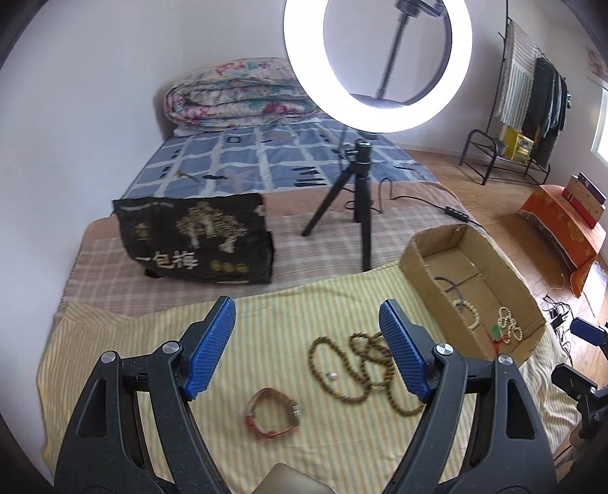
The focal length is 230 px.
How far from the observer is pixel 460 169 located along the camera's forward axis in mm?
1568

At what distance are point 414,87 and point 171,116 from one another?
5.315ft

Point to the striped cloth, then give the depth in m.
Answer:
[266, 334], 0.281 m

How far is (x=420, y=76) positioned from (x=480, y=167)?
1033mm

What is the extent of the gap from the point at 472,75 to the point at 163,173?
2296 mm

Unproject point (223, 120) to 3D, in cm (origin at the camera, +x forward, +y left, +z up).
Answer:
(89.2, 35.7, 52.6)

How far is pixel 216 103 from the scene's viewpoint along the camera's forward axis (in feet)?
2.72

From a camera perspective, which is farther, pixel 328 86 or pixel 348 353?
pixel 348 353

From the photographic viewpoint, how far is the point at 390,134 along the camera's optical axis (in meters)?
1.61

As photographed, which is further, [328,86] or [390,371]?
[390,371]

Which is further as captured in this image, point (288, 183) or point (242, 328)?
point (288, 183)

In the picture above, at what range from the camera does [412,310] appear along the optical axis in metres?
0.31

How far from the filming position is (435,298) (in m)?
0.28

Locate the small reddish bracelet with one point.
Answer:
(272, 414)

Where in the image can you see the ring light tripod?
(359, 205)

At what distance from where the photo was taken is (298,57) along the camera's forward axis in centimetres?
16.2

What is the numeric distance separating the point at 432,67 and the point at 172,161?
1.84m

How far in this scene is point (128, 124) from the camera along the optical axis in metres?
0.55

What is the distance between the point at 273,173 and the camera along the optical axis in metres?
0.63

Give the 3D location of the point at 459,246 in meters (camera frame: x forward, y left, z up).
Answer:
(0.395, -0.311, -0.013)

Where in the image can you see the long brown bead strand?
(365,364)
